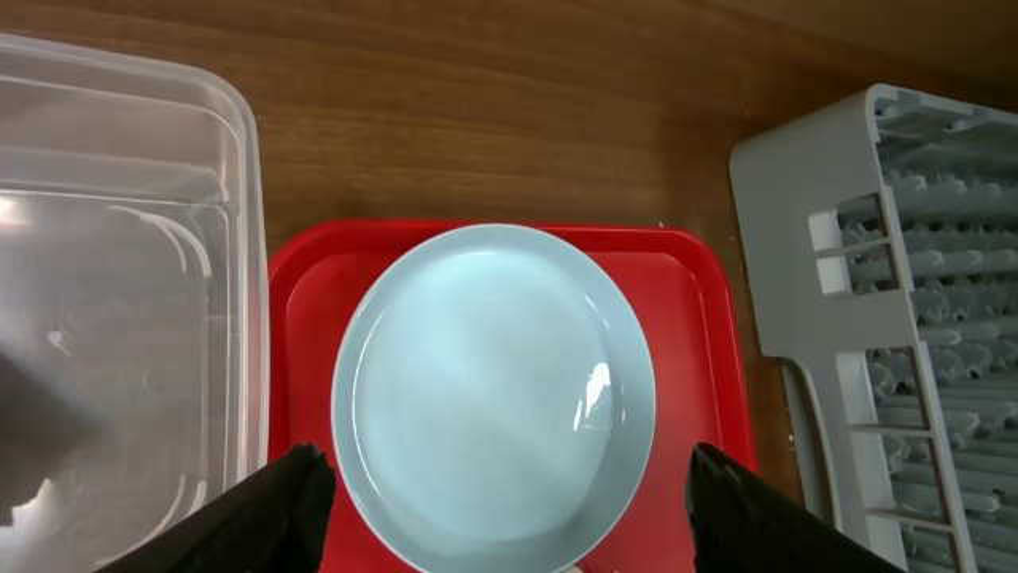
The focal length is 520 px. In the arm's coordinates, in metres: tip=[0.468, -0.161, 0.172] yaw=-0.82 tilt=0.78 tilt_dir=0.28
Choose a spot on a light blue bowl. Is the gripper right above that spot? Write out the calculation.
Light blue bowl: pixel (493, 382)
Where the gripper would land: (360, 427)
Error right in the image ≈ 0.071 m
Error up in the image ≈ 0.024 m
Image right, in the arm's axes = (cos(yaw), sin(yaw)) = (cos(-0.82), sin(-0.82)) = (0.682, -0.731)
Image up, in the arm's axes = (-sin(yaw), cos(yaw)) = (0.731, 0.682)
Move = error right · image right + error up · image up = 0.071 · (0.682, -0.731) + 0.024 · (0.731, 0.682) = (0.066, -0.036) m
Target = tip + move = (0.468, -0.161) + (0.066, -0.036) = (0.534, -0.197) m
Distance to move = √(0.066² + (-0.036)²) = 0.075 m
Lined up (within 0.02 m)? 0.075 ≥ 0.02, so no
